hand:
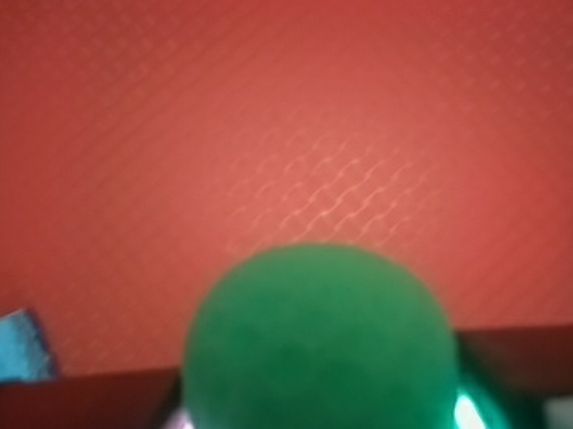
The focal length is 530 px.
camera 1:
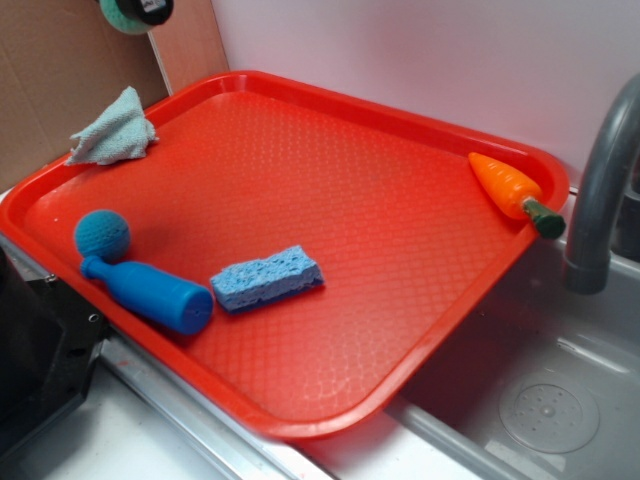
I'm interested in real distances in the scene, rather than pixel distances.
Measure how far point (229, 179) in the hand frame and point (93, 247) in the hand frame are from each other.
About 6.6 cm
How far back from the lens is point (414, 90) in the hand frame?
About 23.3 cm
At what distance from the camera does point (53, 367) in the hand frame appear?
About 22.8 cm
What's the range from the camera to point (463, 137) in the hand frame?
About 23.0 cm
